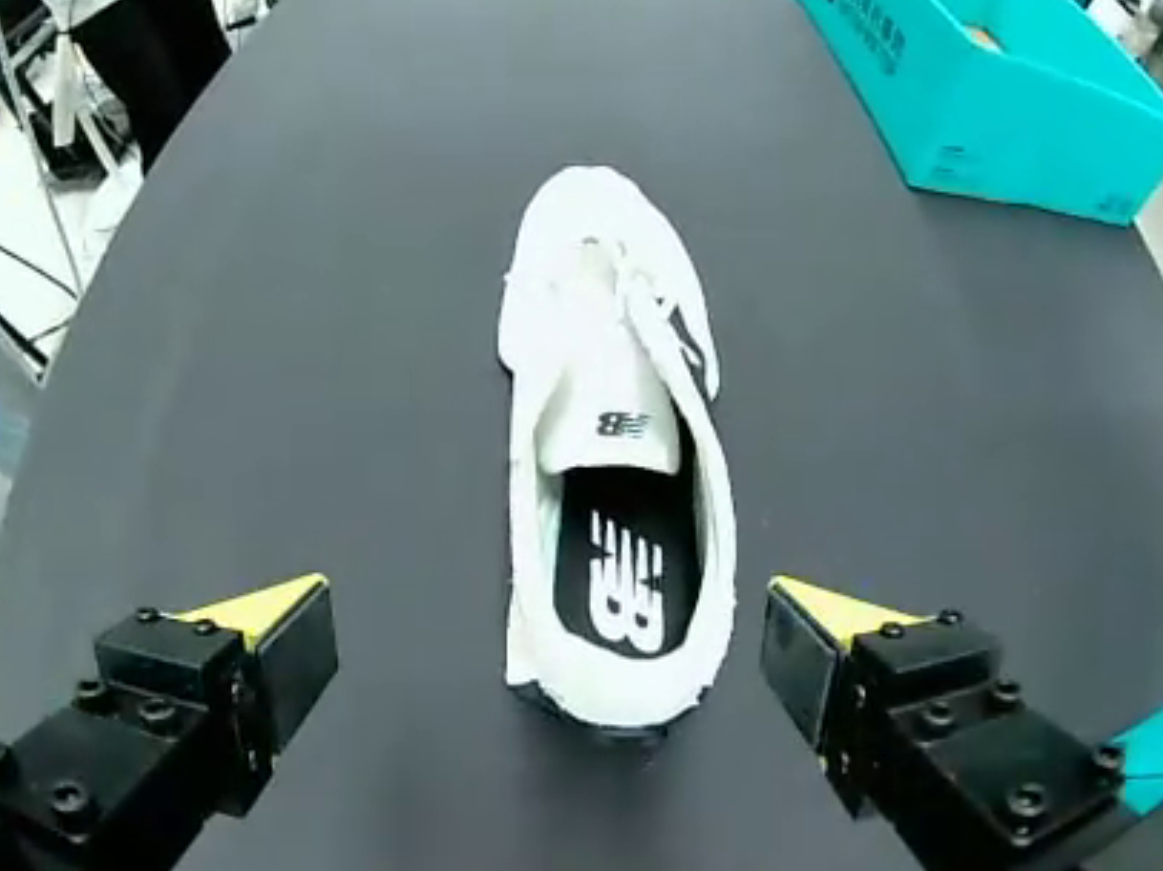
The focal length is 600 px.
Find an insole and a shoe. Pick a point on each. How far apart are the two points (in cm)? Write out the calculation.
Insole: at (625, 588), depth ≈ 23.2 cm
Shoe: at (594, 431), depth ≈ 22.2 cm
Difference in the image plane ≈ 6.7 cm
Depth difference = 23.2 − 22.2 = 1.0 cm
Distance = √(difference in the image plane² + depth difference²) = √(6.7² + 1.0²) = 6.8 cm
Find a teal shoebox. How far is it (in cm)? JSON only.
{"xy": [1001, 95], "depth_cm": 30.3}
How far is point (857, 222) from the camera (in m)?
0.379
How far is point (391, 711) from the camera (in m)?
0.241
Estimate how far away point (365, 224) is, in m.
0.393
